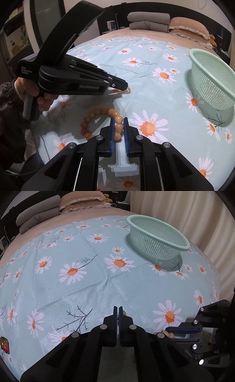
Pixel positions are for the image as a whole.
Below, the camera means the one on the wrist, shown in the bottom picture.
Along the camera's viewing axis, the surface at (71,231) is 28.3 centimetres out.
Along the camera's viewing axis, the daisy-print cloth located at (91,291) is 15.0 centimetres out.
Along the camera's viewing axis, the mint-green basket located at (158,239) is 15.5 centimetres out.
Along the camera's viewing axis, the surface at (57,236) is 25.3 centimetres out.
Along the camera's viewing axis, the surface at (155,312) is 14.0 centimetres out.
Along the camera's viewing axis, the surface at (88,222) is 35.5 centimetres out.
